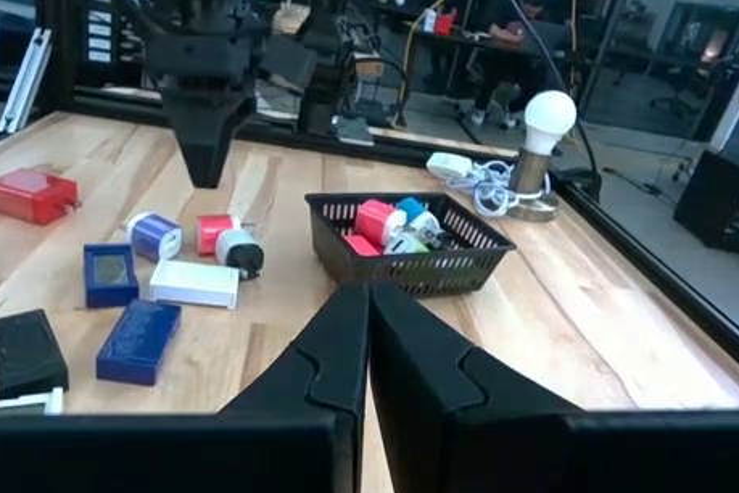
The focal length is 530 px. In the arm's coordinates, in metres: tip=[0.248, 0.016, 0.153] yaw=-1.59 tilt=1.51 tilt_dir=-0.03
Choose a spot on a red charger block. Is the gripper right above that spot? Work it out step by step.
Red charger block: pixel (31, 195)
Where the gripper would land: below the image
Offset right in the image ≈ -0.245 m
Offset up in the image ≈ 0.317 m
Image right, in the arm's axes = (cos(yaw), sin(yaw)) = (cos(-1.59), sin(-1.59)) = (-0.019, -1.000)
Image up, in the arm's axes = (-sin(yaw), cos(yaw)) = (1.000, -0.019)
Move = offset right · image right + offset up · image up = -0.245 · (-0.019, -1.000) + 0.317 · (1.000, -0.019) = (0.322, 0.239) m
Target = tip + move = (0.248, 0.016) + (0.322, 0.239) = (0.570, 0.255) m
Distance to move = √(0.322² + 0.239²) = 0.401 m
Lined up (within 0.02 m)? 0.401 ≥ 0.02, so no
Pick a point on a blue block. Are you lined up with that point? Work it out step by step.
Blue block: pixel (131, 352)
Where the gripper would land: below the image
Offset right in the image ≈ -0.108 m
Offset up in the image ≈ 0.158 m
Image right, in the arm's axes = (cos(yaw), sin(yaw)) = (cos(-1.59), sin(-1.59)) = (-0.019, -1.000)
Image up, in the arm's axes = (-sin(yaw), cos(yaw)) = (1.000, -0.019)
Move = offset right · image right + offset up · image up = -0.108 · (-0.019, -1.000) + 0.158 · (1.000, -0.019) = (0.160, 0.105) m
Target = tip + move = (0.248, 0.016) + (0.160, 0.105) = (0.408, 0.121) m
Distance to move = √(0.160² + 0.105²) = 0.191 m
Lined up (within 0.02 m)? 0.191 ≥ 0.02, so no
